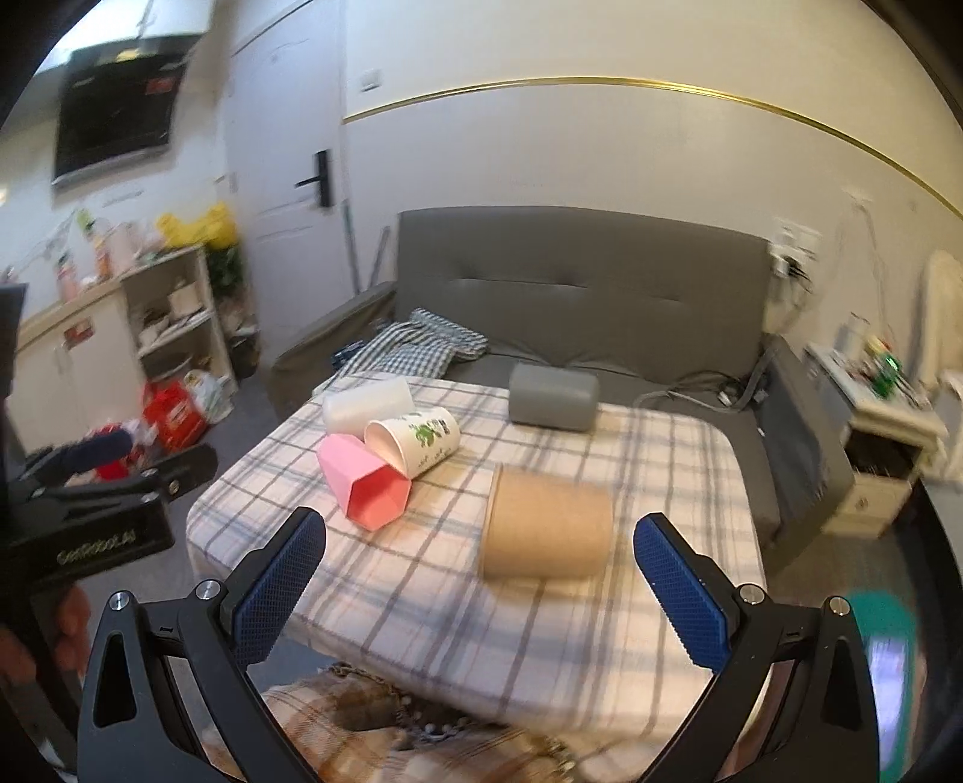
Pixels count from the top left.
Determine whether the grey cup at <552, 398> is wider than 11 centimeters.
No.

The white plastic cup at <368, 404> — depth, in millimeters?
398 millimeters.

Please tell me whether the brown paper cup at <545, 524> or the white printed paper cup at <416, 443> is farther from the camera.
The white printed paper cup.

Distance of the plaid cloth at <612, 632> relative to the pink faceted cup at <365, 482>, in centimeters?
23.4 centimeters.

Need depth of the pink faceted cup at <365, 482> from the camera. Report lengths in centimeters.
30.2 centimeters.

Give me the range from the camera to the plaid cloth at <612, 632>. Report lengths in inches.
8.8 inches.

